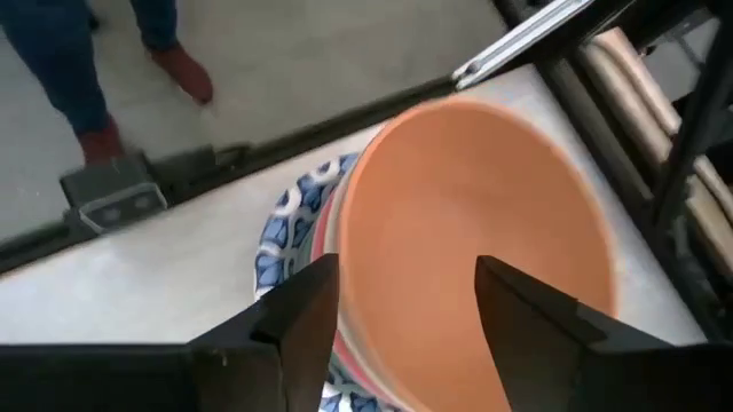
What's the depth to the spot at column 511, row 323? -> Roughly 8.1 centimeters
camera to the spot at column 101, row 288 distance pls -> Roughly 25.7 centimeters
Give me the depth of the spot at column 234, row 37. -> Roughly 116.4 centimeters
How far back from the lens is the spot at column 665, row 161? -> Roughly 36.7 centimeters
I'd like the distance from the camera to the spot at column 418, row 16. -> Roughly 144.9 centimeters
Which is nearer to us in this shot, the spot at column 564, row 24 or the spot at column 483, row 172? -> The spot at column 483, row 172
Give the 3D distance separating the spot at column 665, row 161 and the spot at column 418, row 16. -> Roughly 129.7 centimeters
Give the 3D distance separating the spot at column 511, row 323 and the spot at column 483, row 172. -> Roughly 13.3 centimeters
